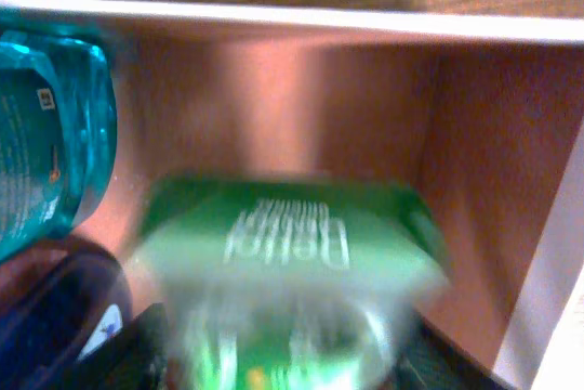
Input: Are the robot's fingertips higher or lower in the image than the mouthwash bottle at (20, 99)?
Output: lower
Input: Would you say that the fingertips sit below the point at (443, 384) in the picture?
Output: nope
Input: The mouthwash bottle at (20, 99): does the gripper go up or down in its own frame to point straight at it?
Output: up
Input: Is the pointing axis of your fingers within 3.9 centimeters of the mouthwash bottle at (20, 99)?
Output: nope
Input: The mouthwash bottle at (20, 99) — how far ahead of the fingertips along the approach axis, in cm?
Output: 2.9 centimeters
